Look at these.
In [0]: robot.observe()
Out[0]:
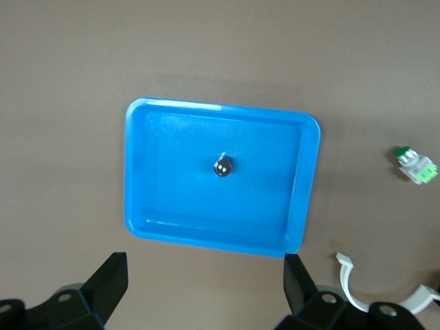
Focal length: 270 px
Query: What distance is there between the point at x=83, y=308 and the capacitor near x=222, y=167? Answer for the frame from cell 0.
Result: 358 mm
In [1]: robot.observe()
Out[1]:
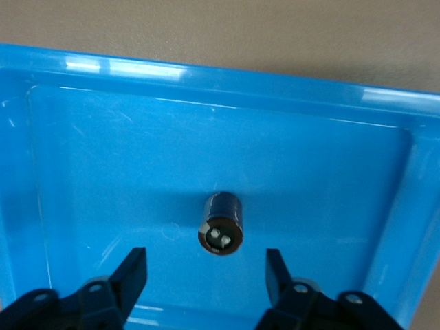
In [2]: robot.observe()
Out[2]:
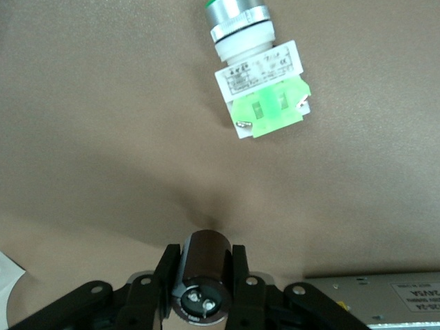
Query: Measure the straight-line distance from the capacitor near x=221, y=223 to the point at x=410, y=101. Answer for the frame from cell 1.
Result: 133 mm
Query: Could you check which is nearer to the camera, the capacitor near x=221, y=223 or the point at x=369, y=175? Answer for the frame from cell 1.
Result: the capacitor near x=221, y=223
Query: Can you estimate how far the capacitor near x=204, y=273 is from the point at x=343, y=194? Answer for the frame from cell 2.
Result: 98 mm
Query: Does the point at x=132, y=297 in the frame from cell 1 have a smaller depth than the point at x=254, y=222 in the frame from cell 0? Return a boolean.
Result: true
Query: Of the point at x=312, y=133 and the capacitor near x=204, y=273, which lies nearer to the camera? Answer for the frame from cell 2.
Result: the capacitor near x=204, y=273
